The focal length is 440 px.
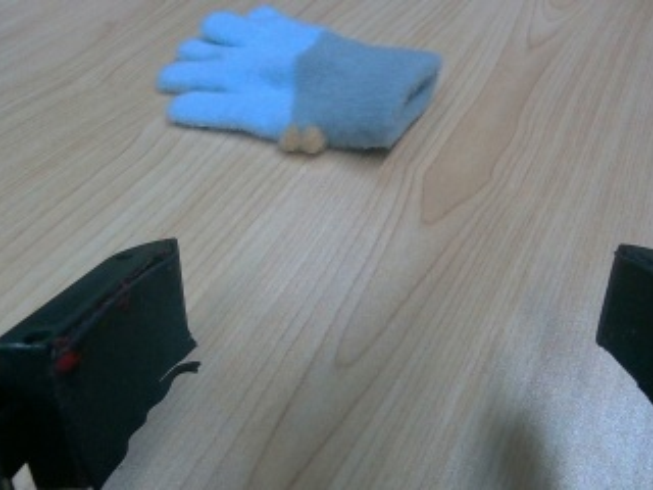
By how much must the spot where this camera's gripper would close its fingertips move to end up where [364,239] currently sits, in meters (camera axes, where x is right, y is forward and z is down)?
(-0.003, 0.037, -0.009)

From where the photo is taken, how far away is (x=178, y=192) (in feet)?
0.563

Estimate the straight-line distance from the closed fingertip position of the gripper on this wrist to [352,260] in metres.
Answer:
0.033

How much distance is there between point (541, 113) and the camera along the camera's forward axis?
0.600ft

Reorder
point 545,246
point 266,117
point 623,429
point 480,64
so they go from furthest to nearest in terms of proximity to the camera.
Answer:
point 480,64 > point 266,117 > point 545,246 > point 623,429

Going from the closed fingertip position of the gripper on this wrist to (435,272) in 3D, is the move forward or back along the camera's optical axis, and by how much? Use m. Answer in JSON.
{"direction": "forward", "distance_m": 0.026}

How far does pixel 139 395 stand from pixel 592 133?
0.601ft

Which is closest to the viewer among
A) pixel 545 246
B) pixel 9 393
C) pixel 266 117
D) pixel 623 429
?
pixel 9 393

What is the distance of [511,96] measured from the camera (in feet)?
0.629

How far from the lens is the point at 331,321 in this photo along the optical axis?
13.2cm

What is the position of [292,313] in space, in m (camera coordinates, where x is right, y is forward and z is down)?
(-0.010, 0.135, 0.021)

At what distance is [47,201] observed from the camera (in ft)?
0.575

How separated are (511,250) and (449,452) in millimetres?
68

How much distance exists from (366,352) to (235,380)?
0.037 metres

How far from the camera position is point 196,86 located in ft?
0.676

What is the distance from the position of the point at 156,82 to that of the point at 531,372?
0.682ft

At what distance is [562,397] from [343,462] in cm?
5.9

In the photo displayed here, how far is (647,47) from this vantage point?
0.678 feet

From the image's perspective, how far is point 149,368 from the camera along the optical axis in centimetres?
8.1

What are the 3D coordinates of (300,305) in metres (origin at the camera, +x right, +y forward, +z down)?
(-0.008, 0.137, 0.018)

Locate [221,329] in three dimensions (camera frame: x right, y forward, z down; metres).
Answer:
(-0.031, 0.134, 0.025)

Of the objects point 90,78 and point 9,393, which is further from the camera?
point 90,78

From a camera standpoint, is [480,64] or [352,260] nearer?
[352,260]

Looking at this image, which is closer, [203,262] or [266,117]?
[203,262]

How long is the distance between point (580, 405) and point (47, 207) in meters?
0.191

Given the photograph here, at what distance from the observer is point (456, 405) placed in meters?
0.114

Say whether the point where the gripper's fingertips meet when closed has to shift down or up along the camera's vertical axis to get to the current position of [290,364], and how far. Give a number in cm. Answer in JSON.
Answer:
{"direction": "down", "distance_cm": 2.6}
